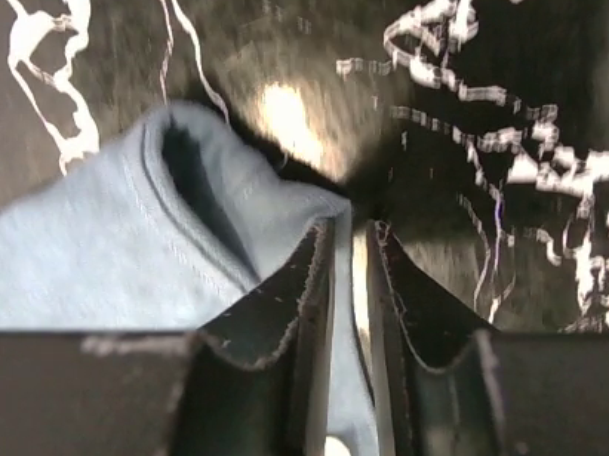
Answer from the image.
the blue-grey cloth seen at 107,249 offset left or right of the gripper (centimetres; use signs: + is right):
-7.1
the blue-grey cloth seen at 107,249 forward separation from the gripper tips along the approach axis (centimetres):
0.7
